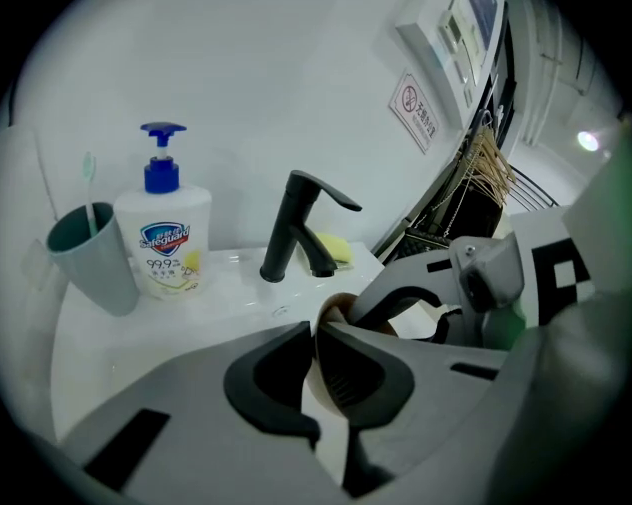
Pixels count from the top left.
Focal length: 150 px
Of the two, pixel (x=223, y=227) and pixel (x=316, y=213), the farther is pixel (x=316, y=213).
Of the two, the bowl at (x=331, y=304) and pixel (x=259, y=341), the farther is the bowl at (x=331, y=304).
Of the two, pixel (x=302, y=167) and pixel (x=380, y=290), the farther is pixel (x=302, y=167).
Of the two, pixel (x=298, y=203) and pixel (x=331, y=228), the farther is pixel (x=331, y=228).
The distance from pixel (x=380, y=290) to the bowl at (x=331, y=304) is 0.044 metres.
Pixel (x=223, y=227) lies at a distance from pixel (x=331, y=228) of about 0.257 metres.
